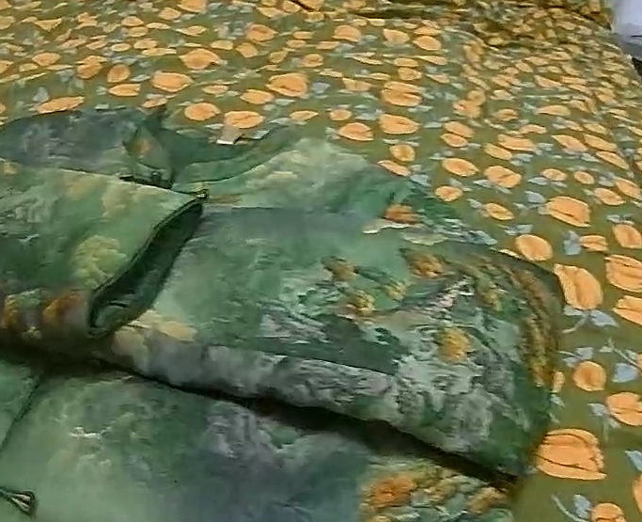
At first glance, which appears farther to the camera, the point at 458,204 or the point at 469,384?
the point at 458,204

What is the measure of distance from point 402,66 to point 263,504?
705 millimetres

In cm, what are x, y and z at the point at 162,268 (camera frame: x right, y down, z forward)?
(-10.2, 0.2, 36.1)

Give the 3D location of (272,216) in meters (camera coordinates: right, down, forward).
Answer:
(-0.035, -0.032, 0.413)

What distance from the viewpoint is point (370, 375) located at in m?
0.290

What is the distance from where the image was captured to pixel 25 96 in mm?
593

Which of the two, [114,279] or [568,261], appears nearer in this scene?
[114,279]

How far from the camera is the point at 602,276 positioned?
1.568 feet

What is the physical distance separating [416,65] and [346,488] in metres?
0.723

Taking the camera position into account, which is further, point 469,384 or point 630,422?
point 630,422

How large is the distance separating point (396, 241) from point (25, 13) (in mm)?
905

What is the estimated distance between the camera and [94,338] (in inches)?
11.98

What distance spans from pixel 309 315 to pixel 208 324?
2.33 inches

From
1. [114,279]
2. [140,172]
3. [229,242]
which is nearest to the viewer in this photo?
[114,279]

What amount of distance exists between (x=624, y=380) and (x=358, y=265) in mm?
216

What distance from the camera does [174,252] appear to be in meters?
0.372

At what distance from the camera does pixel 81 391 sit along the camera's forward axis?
293 millimetres

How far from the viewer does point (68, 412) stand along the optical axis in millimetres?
281

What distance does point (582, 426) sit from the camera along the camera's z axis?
343mm

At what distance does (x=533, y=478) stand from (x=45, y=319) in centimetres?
30.0

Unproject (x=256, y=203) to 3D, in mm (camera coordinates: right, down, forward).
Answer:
(-52, -46, 455)

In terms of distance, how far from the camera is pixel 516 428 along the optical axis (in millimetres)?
280

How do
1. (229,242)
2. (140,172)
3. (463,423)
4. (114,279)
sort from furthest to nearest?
(140,172)
(229,242)
(114,279)
(463,423)
